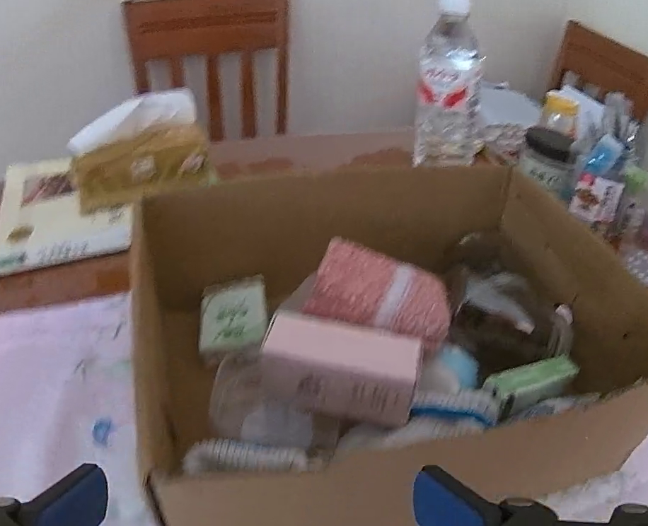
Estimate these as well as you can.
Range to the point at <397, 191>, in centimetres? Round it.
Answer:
Around 38 centimeters.
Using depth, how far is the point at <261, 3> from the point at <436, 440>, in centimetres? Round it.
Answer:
Just about 120 centimeters.
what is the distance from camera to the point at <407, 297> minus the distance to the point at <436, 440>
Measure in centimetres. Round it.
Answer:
I'd say 12 centimeters.
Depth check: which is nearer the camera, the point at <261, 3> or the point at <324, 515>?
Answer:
The closer one is the point at <324, 515>.
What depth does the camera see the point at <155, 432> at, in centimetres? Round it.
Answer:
Around 20 centimeters.
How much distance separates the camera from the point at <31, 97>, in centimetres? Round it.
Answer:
It's about 111 centimeters away.
